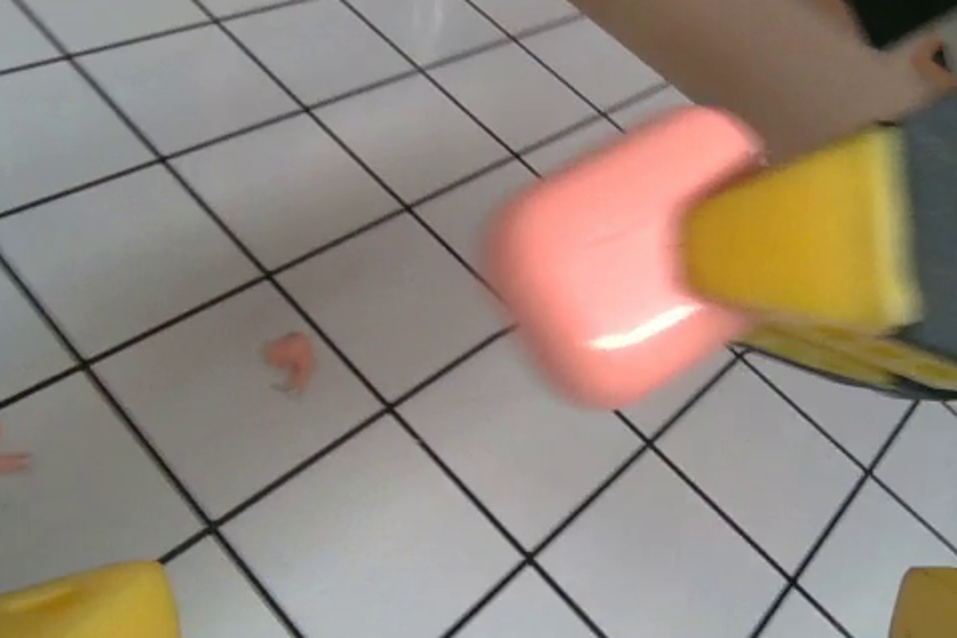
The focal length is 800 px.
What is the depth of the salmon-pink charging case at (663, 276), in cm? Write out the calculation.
Physical size ≈ 4.2 cm
Edges: (591, 157), (710, 354)
Size in the image = √((710 − 591)² + (354 − 157)²) = 230 px
Distance = focal length × physical size ÷ size in the image = 800 × 4.2 ÷ 230 = 14.6 cm
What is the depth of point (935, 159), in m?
0.130
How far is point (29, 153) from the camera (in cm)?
42.4
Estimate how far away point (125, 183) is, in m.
0.431
